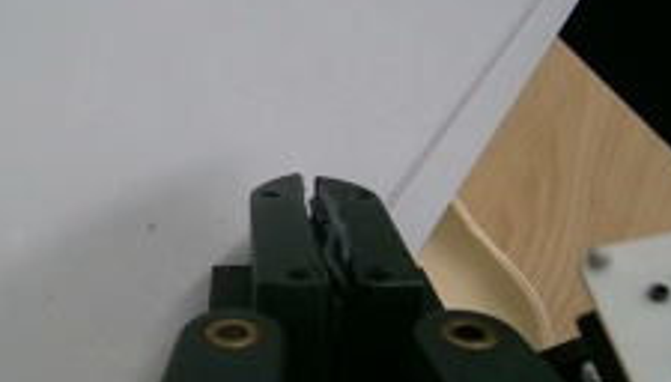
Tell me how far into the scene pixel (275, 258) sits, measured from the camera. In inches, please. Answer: 3.3in
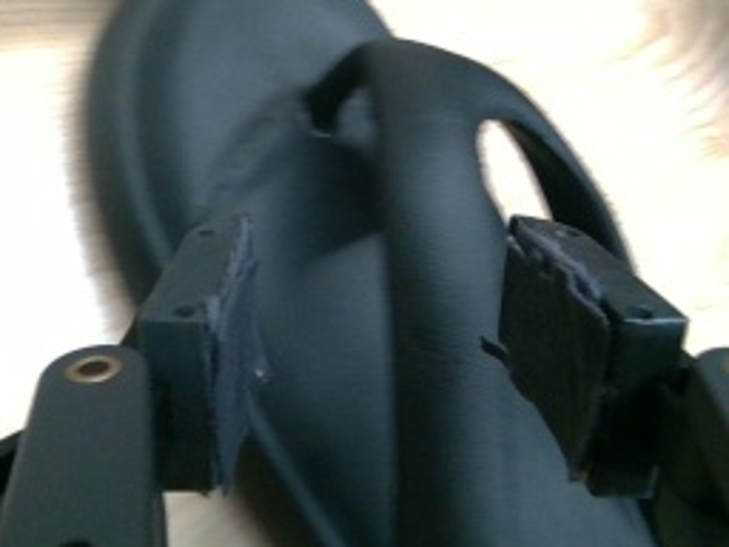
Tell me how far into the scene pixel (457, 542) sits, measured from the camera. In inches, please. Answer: 4.9in
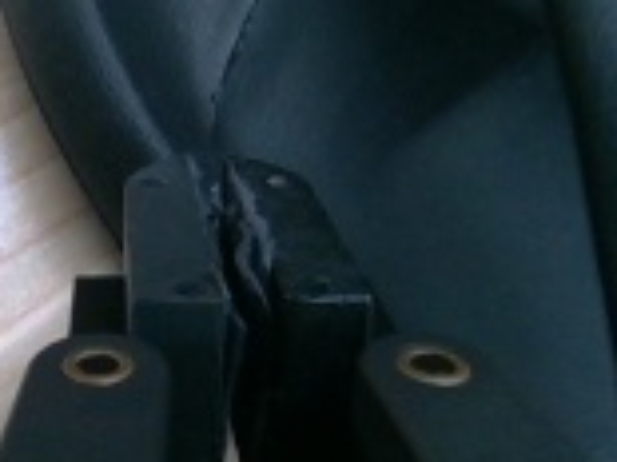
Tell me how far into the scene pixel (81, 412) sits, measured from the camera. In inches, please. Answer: 2.6in
